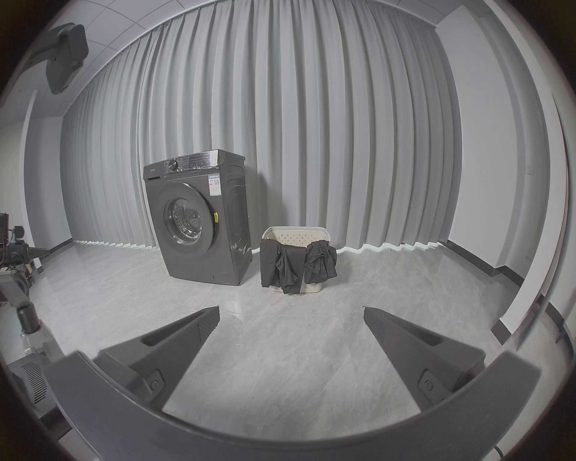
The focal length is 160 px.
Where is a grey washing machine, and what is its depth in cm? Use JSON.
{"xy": [196, 192], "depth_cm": 73.5}
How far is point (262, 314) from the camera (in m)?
0.768
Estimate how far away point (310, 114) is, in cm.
108.5
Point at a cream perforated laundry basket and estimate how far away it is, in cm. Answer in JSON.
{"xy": [289, 236], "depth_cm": 105.5}
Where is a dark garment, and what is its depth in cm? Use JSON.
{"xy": [321, 255], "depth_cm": 75.5}
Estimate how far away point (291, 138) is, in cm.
114.7
